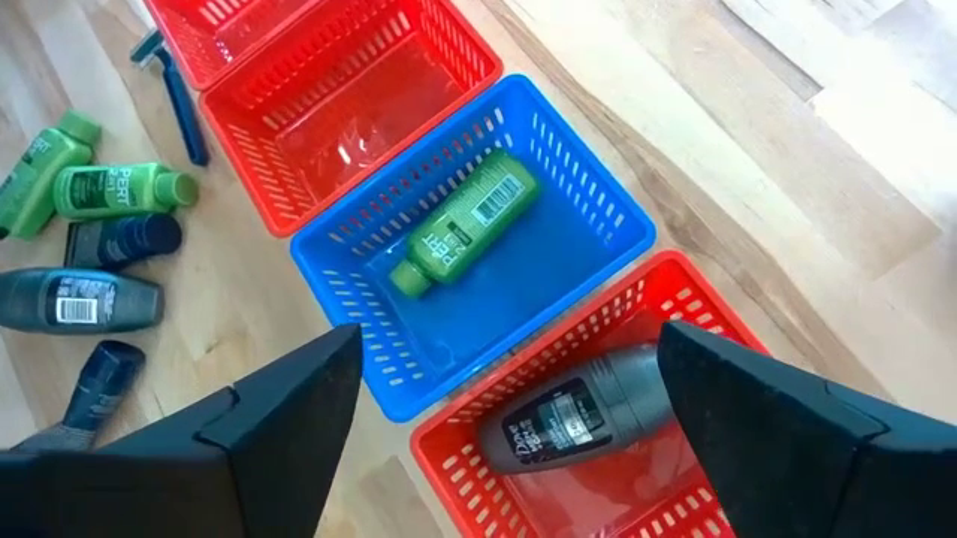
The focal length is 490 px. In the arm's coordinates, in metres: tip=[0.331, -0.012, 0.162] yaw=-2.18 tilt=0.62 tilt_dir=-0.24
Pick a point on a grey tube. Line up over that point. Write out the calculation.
Grey tube: at (576, 419)
Spot straight below the gripper: (569, 363)
Gap right in the picture ~ 0.003 m
Gap up in the picture ~ -0.026 m
Picture right, in the arm's axes = (cos(yaw), sin(yaw)) = (cos(-2.18), sin(-2.18)) = (-0.572, -0.820)
Picture up, in the arm's axes = (-sin(yaw), cos(yaw)) = (0.820, -0.572)
Move = gap right * picture right + gap up * picture up = 0.003 * (-0.572, -0.820) + (-0.026) * (0.820, -0.572) = (-0.023, 0.012) m
New position = tip + move = (0.331, -0.012) + (-0.023, 0.012) = (0.308, 0.000) m
Length of the move = sqrt((-0.023)**2 + 0.012**2) = 0.026 m
Lined up before moving (within 0.02 m)? 0.026 >= 0.02, so no
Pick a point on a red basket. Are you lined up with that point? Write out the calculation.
Red basket: at (675, 493)
Spot straight below the gripper: (569, 363)
Gap right in the picture ~ 0.049 m
Gap up in the picture ~ -0.066 m
Picture right, in the arm's axes = (cos(yaw), sin(yaw)) = (cos(-2.18), sin(-2.18)) = (-0.572, -0.820)
Picture up, in the arm's axes = (-sin(yaw), cos(yaw)) = (0.820, -0.572)
Move = gap right * picture right + gap up * picture up = 0.049 * (-0.572, -0.820) + (-0.066) * (0.820, -0.572) = (-0.082, -0.002) m
New position = tip + move = (0.331, -0.012) + (-0.082, -0.002) = (0.249, -0.014) m
Length of the move = sqrt((-0.082)**2 + (-0.002)**2) = 0.082 m
Lined up (within 0.02 m)? 0.082 >= 0.02, so no
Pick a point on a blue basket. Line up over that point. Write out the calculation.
Blue basket: at (600, 195)
Spot straight below the gripper: (569, 363)
Gap right in the picture ~ 0.019 m
Gap up in the picture ~ 0.083 m
Picture right, in the arm's axes = (cos(yaw), sin(yaw)) = (cos(-2.18), sin(-2.18)) = (-0.572, -0.820)
Picture up, in the arm's axes = (-sin(yaw), cos(yaw)) = (0.820, -0.572)
Move = gap right * picture right + gap up * picture up = 0.019 * (-0.572, -0.820) + 0.083 * (0.820, -0.572) = (0.057, -0.063) m
New position = tip + move = (0.331, -0.012) + (0.057, -0.063) = (0.388, -0.075) m
Length of the move = sqrt(0.057**2 + (-0.063)**2) = 0.085 m
Lined up before moving (within 0.02 m)? 0.085 >= 0.02, so no
